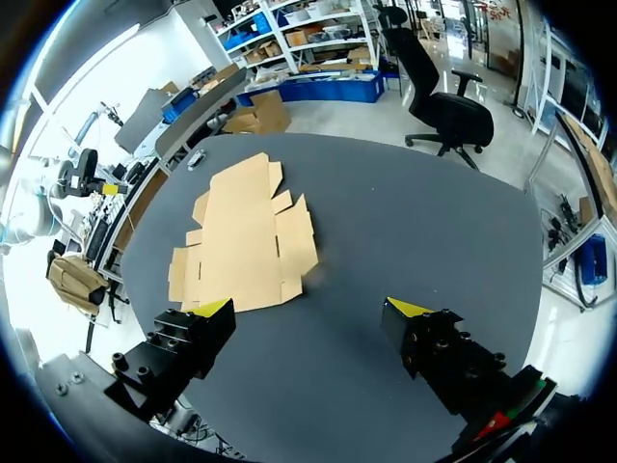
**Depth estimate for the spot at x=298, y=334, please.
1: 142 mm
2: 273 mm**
2: 273 mm

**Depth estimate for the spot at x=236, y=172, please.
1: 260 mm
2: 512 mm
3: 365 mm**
2: 512 mm

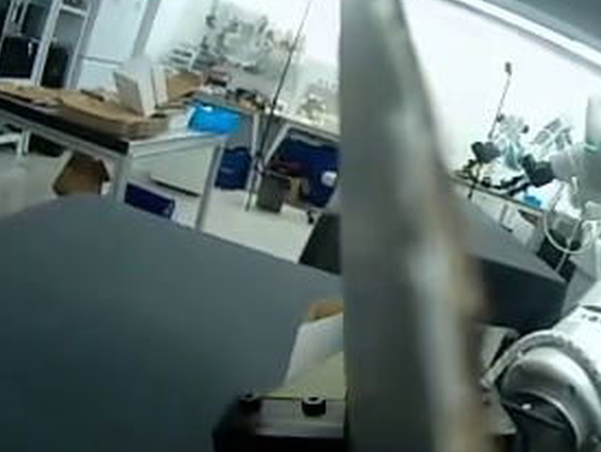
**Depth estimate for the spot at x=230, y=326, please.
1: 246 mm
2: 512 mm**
2: 512 mm

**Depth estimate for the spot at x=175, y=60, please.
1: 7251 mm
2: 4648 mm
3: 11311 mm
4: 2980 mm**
2: 4648 mm

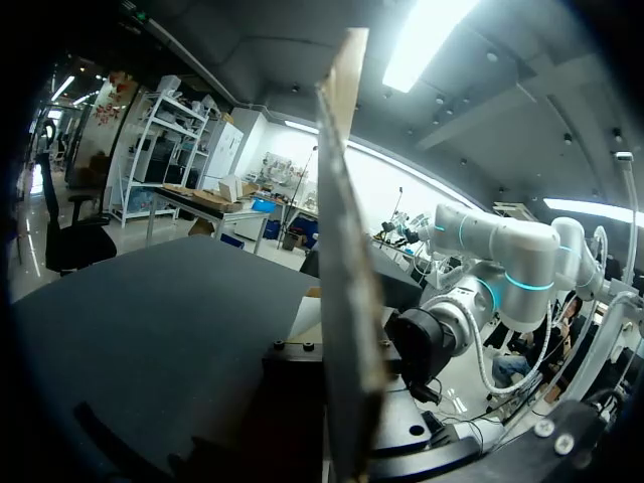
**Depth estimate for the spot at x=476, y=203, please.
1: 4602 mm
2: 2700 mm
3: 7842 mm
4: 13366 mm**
1: 4602 mm

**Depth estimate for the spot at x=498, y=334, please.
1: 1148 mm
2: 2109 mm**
2: 2109 mm

